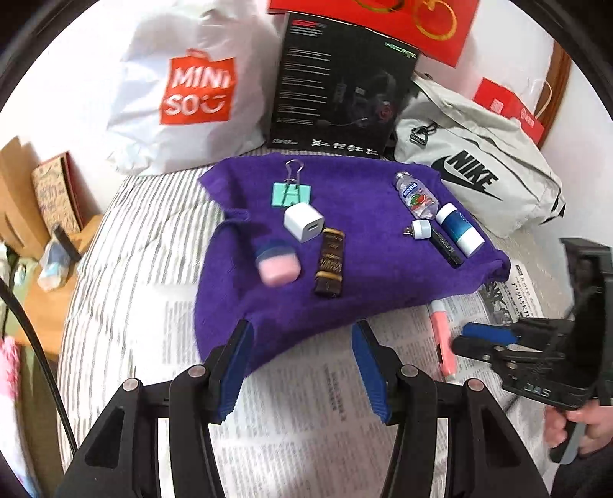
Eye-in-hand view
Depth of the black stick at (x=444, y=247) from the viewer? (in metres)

About 0.256 m.

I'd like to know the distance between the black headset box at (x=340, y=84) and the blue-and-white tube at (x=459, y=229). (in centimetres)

About 26.8 cm.

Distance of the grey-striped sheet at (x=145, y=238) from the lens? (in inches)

About 8.4 in.

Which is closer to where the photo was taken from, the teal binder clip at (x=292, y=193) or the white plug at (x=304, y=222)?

The white plug.

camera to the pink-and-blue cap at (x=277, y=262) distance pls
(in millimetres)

About 193 mm.

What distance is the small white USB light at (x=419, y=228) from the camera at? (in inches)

About 9.9 in.

